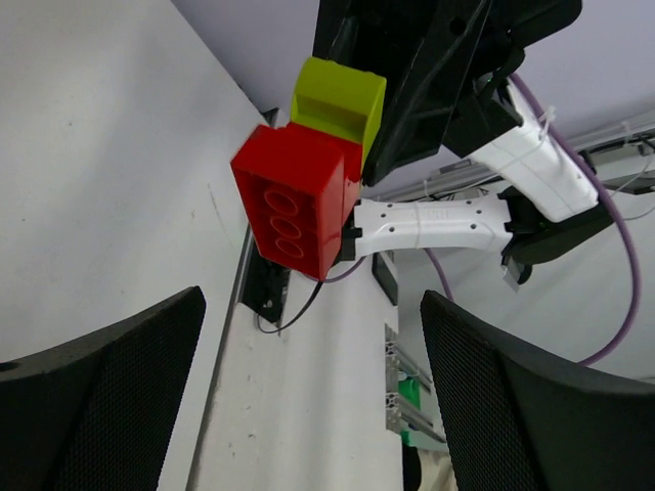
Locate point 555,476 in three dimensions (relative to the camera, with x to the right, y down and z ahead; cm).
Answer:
(3.9, 3.9, 6.7)

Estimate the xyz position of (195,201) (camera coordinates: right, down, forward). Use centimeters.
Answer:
(-16.0, -5.8, 49.3)

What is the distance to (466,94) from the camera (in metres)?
0.288

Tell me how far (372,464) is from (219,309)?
0.475m

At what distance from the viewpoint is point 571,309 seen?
1422mm

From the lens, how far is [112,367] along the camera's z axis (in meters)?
0.088

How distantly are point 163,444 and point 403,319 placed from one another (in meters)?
1.443

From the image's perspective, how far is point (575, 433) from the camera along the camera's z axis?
5.9 cm

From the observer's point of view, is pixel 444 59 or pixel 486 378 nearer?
pixel 486 378

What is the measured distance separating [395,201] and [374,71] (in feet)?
2.230

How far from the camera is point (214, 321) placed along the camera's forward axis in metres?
0.470

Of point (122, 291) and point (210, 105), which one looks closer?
point (122, 291)

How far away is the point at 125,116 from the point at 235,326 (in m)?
0.270

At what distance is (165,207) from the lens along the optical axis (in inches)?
17.62

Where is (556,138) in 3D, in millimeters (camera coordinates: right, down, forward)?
(224, -107, 386)

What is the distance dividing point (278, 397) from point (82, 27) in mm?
489

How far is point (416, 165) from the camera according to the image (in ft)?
2.748

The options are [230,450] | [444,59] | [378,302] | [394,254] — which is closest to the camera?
[444,59]

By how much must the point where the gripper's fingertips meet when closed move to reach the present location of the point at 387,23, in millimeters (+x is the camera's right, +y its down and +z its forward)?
(36, -128, 45)

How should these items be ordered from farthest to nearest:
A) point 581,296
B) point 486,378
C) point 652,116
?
point 581,296, point 652,116, point 486,378

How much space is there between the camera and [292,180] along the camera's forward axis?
11.5cm

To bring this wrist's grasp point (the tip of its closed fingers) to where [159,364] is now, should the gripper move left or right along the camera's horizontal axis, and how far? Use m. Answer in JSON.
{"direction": "left", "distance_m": 0.041}

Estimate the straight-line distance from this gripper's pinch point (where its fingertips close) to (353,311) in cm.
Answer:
69.3

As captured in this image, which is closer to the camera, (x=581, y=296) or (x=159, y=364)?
(x=159, y=364)

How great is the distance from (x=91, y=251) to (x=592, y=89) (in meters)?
0.767

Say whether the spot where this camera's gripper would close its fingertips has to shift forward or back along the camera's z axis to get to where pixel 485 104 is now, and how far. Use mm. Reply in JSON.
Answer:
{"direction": "forward", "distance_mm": 152}

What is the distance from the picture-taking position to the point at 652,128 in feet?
2.189
